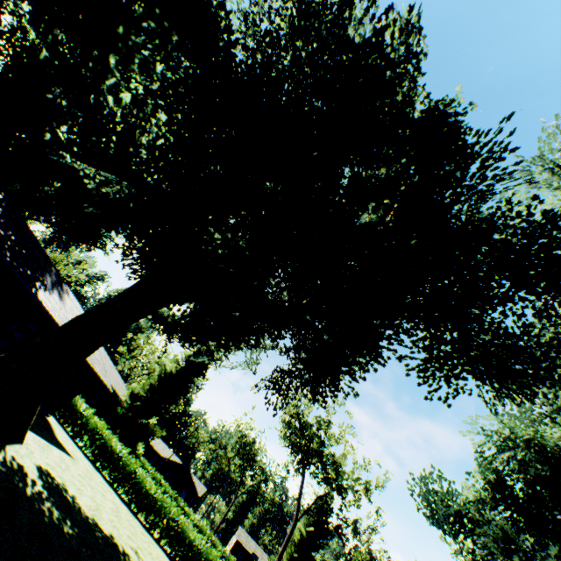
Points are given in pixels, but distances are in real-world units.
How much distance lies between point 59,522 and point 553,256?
20048 mm

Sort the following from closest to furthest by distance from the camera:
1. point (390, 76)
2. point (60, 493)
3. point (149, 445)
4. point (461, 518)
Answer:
point (60, 493), point (390, 76), point (461, 518), point (149, 445)

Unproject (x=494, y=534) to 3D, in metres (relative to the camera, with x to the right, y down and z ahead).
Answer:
(13.22, 15.65, 17.30)

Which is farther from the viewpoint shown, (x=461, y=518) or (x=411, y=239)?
(x=461, y=518)

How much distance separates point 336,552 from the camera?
249ft

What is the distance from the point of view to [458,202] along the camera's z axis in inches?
530

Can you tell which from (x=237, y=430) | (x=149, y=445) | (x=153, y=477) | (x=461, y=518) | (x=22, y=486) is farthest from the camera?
(x=149, y=445)

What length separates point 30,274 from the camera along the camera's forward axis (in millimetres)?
14008

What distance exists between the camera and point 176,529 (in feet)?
62.5

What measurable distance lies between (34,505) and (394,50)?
21.0 m

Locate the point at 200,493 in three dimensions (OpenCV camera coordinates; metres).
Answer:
(-18.17, 48.37, 63.56)

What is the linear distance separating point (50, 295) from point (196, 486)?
226ft

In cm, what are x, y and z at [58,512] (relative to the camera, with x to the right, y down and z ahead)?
(-709, 739, 895)

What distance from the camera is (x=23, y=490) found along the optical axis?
807 cm

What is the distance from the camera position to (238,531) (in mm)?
64938

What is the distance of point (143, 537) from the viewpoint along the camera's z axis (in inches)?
627

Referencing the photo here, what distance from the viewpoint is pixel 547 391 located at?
15.5m

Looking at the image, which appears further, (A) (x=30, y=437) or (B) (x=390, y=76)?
(B) (x=390, y=76)

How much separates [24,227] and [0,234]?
5087mm

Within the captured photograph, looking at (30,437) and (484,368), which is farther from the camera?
(30,437)

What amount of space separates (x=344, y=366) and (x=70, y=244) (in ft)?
118

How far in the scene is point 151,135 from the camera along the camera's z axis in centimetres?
1482

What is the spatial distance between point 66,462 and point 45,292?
29.0 feet
